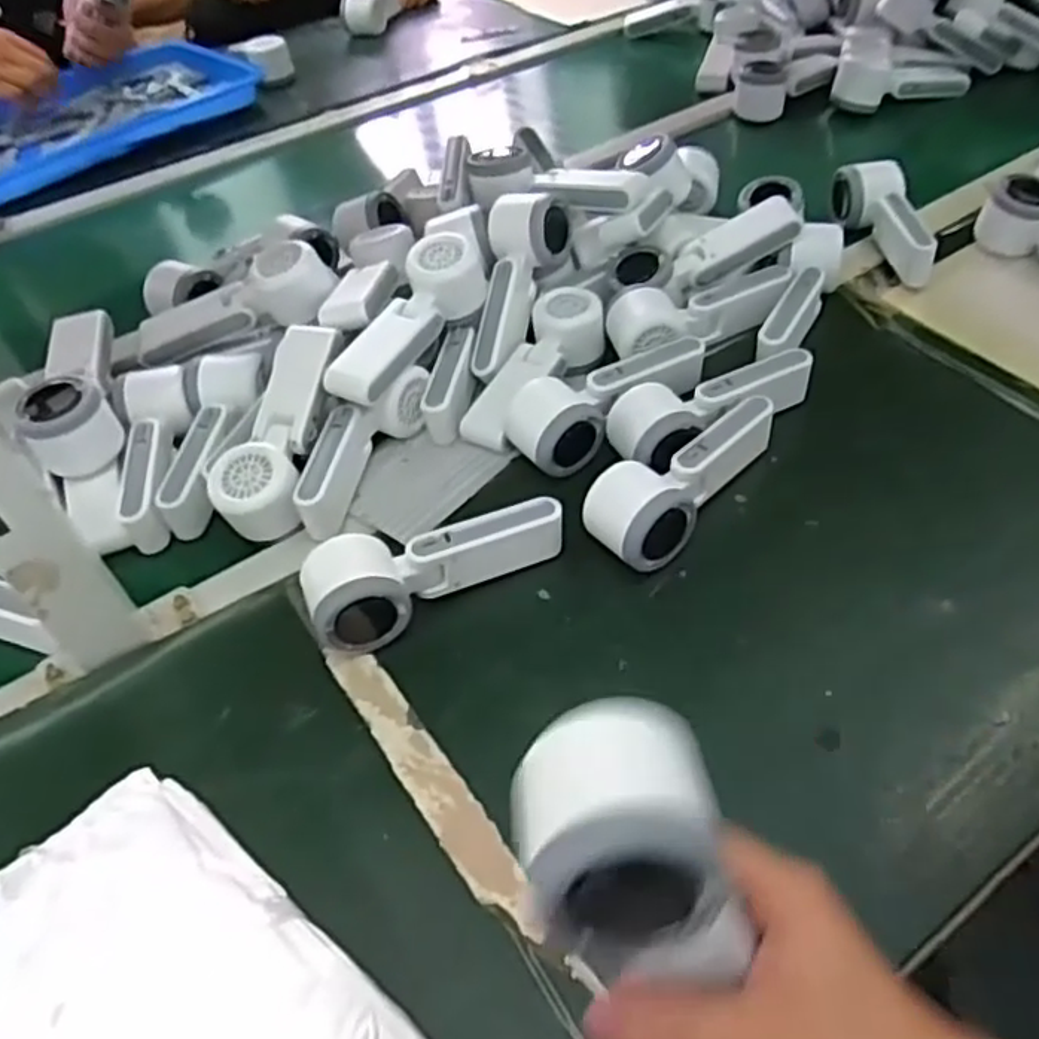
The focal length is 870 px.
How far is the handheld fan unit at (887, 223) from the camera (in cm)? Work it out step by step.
Edge pixels: (855, 162), (917, 289)
Real span ~ 12.7 cm
Span in the image = sqrt((917 - 855)**2 + (289 - 162)**2) = 141 px
Distance from the camera = focal length * real span / span in the image = 870 * 12.7 / 141 = 78.4 cm
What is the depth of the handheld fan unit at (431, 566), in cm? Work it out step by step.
Edge pixels: (302, 599), (561, 549)
Real span ~ 17.1 cm
Span in the image = sqrt((561 - 302)**2 + (599 - 549)**2) = 264 px
Distance from the camera = focal length * real span / span in the image = 870 * 17.1 / 264 = 56.4 cm
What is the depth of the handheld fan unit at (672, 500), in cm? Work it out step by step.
Edge pixels: (763, 396), (623, 563)
Real span ~ 14.9 cm
Span in the image = sqrt((763 - 623)**2 + (563 - 396)**2) = 218 px
Distance from the camera = focal length * real span / span in the image = 870 * 14.9 / 218 = 59.5 cm
